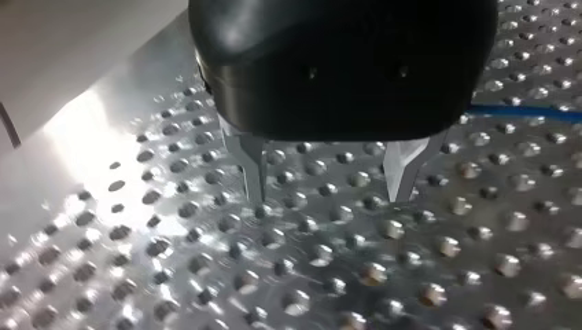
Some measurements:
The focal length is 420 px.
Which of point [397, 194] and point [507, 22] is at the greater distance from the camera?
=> point [507, 22]
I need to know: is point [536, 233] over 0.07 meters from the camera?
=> Yes.
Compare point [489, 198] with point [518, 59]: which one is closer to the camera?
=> point [489, 198]
